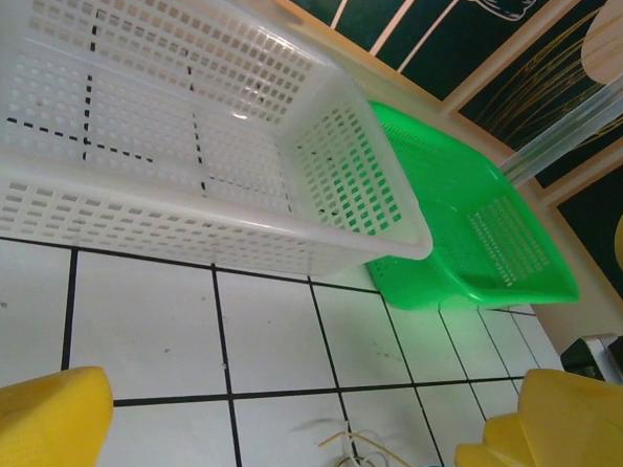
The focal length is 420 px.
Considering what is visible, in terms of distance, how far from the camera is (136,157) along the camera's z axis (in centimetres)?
34.3

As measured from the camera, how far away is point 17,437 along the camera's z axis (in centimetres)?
6.5

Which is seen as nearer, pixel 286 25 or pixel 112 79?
pixel 112 79

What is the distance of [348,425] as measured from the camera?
321 mm

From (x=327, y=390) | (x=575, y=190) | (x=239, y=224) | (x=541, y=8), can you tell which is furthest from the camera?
(x=575, y=190)

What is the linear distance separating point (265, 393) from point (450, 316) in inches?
11.88

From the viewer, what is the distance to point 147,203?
192 millimetres

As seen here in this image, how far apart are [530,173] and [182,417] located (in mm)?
787

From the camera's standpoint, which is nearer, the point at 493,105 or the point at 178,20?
the point at 178,20

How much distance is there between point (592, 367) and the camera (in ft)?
0.862

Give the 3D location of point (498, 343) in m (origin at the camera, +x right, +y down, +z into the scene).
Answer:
(0.252, 0.148, 0.553)

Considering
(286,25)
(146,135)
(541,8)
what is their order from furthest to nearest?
(541,8)
(286,25)
(146,135)

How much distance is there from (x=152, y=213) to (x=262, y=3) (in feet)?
1.133

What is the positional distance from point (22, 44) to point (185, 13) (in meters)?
0.133

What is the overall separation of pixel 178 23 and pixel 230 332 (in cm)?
27.8

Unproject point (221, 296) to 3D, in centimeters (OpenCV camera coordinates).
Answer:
(-6.9, 4.9, 31.6)

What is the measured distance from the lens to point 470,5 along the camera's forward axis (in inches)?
20.76

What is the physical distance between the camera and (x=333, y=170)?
1.427ft

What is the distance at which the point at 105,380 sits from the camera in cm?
9.2

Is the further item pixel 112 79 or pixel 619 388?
pixel 112 79

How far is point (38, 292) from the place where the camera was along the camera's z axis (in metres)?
0.237

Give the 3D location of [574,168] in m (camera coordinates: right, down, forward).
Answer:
(0.482, -0.120, 0.759)

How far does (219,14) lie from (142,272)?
24.9 cm
